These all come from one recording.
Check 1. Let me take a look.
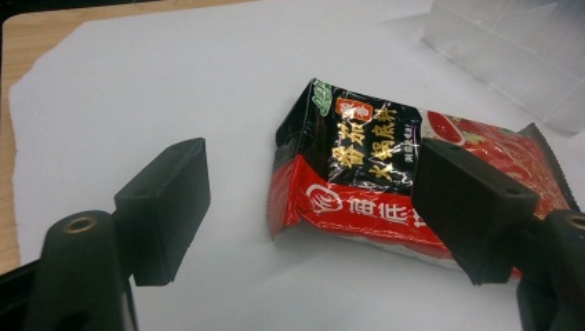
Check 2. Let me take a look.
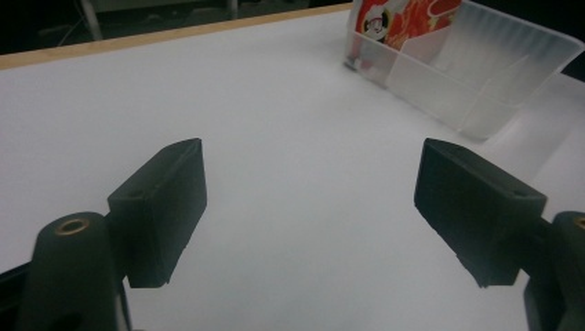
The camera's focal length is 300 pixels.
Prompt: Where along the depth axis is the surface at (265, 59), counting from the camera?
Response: 0.404 m

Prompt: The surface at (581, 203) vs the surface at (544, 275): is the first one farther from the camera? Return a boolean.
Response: True

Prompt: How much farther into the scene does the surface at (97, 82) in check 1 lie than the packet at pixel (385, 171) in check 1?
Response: 0.055 m

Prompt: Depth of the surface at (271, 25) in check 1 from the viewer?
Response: 0.381 m

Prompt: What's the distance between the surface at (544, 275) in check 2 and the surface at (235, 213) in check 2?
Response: 0.188 m

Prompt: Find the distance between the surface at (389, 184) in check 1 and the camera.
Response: 0.210 m

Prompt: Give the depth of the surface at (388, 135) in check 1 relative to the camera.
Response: 0.240 m

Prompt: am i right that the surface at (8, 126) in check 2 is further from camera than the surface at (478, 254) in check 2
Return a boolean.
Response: True

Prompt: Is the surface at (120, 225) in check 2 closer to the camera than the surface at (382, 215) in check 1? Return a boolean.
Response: True

